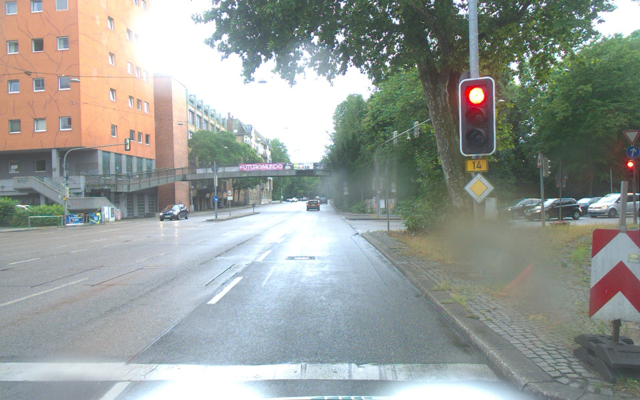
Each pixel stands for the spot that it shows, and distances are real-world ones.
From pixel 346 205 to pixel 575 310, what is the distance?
56.1 meters

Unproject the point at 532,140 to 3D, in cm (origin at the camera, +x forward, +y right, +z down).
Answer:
(6507, 2502, -648)

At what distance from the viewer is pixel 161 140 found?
254 feet

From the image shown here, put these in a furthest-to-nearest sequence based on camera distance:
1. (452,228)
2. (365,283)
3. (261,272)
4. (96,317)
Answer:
(452,228)
(261,272)
(365,283)
(96,317)

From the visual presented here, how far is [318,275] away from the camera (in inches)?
437

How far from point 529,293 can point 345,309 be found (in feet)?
9.23

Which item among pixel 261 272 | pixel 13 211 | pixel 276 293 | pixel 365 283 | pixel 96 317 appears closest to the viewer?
pixel 96 317

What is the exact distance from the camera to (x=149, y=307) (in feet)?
25.8

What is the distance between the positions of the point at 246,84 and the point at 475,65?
423 inches

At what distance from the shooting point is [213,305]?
787 cm

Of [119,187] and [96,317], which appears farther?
[119,187]

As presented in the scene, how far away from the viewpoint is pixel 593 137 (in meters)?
54.0

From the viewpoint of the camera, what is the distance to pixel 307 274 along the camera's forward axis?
11139 mm

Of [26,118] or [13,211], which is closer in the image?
[13,211]

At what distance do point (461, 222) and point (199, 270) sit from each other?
1292 centimetres

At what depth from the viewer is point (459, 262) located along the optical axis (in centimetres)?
1157

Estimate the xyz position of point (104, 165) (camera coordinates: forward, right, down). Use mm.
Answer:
(59176, -24303, -3309)

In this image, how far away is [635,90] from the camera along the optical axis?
189 ft

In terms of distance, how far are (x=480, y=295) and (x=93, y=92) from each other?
57671mm

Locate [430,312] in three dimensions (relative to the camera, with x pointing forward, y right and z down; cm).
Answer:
(748, 146, 154)

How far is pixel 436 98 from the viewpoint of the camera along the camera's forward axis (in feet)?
74.6

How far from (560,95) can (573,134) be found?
4.35 meters

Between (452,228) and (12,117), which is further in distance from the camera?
(12,117)
